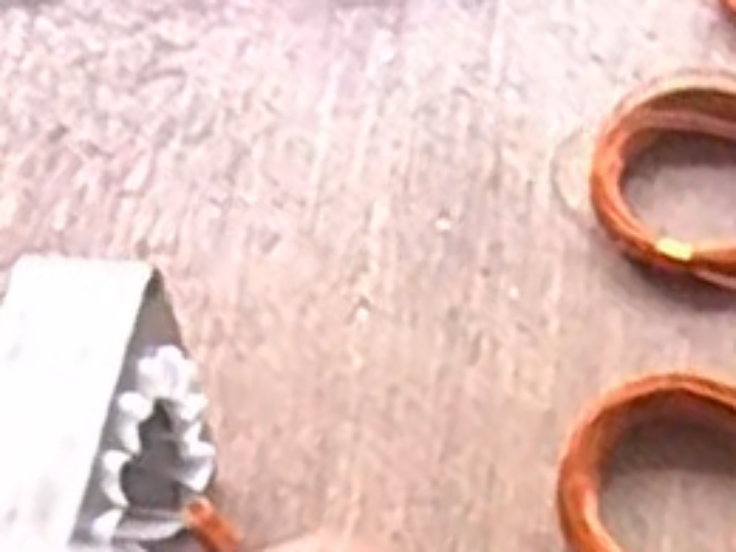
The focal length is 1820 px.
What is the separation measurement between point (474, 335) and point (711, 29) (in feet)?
0.362

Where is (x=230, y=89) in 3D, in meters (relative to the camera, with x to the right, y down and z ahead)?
(-0.035, -0.048, 0.466)

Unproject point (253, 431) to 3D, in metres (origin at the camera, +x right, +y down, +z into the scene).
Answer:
(-0.025, 0.034, 0.403)

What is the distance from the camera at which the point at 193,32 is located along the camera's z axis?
0.480 metres

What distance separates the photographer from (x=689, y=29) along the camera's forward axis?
464mm

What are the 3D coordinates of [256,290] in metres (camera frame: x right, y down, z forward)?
(-0.026, 0.003, 0.425)

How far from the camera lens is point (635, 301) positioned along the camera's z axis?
0.414 meters

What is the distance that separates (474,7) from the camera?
477mm

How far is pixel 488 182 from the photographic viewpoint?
43.9 cm

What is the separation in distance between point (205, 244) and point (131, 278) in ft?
0.334

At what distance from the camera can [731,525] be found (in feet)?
1.230

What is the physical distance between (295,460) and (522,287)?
67mm

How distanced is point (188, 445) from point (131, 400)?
4.3 centimetres

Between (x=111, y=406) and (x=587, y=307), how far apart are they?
5.30 inches

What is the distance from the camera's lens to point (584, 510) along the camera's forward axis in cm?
37.0

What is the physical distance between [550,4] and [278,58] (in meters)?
0.073

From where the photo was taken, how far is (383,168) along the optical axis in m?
0.444

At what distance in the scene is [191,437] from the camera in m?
0.367
